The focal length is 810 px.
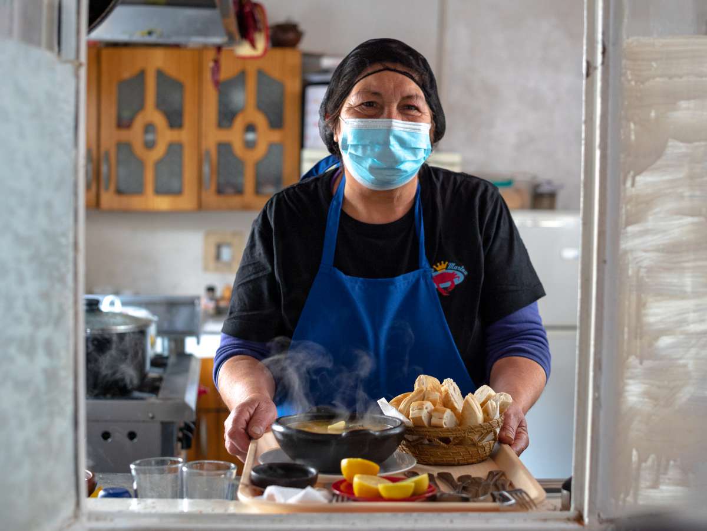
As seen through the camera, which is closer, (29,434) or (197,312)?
(29,434)

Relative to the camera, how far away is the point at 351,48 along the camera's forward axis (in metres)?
4.54

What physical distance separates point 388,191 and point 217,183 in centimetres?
266

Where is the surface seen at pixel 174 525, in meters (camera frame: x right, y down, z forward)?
(-0.19, 0.27, 0.84)

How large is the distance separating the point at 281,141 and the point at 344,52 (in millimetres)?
717

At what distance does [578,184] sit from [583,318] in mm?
4015

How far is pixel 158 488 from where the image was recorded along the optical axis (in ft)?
3.89

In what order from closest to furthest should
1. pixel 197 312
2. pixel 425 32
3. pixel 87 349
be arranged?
pixel 87 349, pixel 197 312, pixel 425 32

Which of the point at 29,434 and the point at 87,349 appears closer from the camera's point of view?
the point at 29,434

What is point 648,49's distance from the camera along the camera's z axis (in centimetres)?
85

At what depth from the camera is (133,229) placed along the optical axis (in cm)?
467

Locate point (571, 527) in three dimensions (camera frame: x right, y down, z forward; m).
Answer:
(0.23, 0.28, 0.87)

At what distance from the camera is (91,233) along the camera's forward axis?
4664 millimetres

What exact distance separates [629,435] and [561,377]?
331 cm

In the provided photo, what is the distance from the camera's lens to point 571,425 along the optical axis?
409 cm

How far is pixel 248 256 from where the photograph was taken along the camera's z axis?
5.70 feet

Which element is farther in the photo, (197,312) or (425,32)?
(425,32)

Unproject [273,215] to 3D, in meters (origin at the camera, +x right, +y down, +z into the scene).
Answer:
(-0.17, -0.11, 1.73)

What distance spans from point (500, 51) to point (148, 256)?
2335mm

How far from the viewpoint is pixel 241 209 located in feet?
14.3

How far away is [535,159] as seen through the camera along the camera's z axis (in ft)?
15.4

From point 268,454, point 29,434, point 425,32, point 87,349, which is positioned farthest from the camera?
point 425,32

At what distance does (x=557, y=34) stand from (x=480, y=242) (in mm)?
3358
